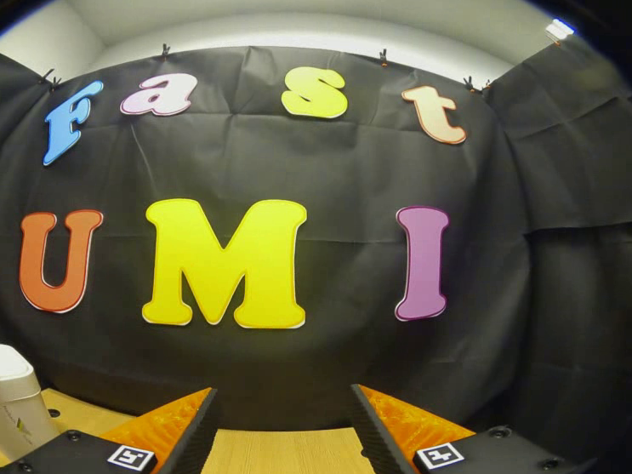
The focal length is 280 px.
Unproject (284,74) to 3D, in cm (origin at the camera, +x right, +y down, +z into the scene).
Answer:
(-7.6, -56.4, 68.7)

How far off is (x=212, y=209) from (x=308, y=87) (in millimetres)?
504

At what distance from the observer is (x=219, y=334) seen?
49.9 cm

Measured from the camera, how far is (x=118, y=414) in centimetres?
42.0

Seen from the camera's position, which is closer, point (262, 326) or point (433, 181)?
point (262, 326)

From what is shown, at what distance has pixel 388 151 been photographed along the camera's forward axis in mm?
694

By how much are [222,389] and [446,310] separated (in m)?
0.588

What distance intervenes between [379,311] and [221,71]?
869 mm

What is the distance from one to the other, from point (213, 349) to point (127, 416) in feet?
1.243

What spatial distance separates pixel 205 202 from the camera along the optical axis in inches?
21.64

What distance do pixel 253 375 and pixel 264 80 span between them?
0.878 m

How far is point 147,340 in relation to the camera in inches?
18.20

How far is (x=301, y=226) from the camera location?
580mm

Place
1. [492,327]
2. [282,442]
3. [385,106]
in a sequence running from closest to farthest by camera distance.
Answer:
[282,442]
[492,327]
[385,106]

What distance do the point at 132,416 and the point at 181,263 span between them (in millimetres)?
504

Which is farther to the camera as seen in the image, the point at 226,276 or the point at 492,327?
the point at 492,327

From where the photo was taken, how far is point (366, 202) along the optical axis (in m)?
0.631

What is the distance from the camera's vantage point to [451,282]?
63.6cm

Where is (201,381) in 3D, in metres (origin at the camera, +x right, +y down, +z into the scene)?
(-0.247, 0.355, 0.478)

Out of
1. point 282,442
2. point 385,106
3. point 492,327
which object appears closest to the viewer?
point 282,442

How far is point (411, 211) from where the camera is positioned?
2.126 ft

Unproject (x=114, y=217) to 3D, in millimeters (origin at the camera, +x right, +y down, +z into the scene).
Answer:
(-455, -67, 499)

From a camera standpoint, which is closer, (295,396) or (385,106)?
(295,396)
